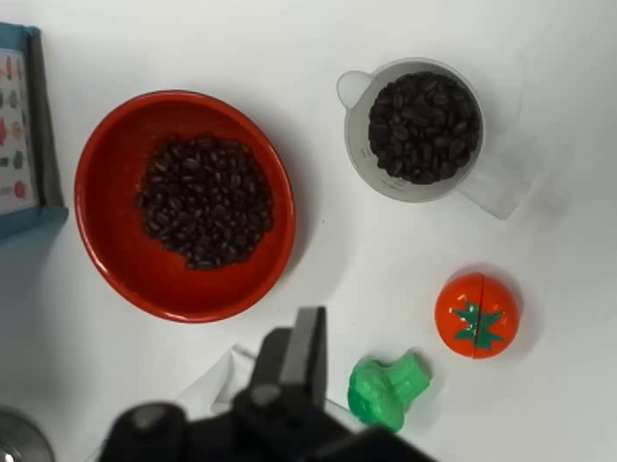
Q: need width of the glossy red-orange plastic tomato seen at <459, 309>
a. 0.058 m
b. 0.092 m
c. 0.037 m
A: a.
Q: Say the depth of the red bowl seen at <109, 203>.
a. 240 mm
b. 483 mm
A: b.
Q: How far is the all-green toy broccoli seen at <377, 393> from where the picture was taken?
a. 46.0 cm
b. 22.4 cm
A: a.
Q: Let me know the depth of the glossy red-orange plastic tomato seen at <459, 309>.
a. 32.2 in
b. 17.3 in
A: b.
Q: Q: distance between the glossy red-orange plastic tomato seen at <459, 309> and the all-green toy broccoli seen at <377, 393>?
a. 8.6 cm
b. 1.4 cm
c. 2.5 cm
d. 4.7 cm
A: a.
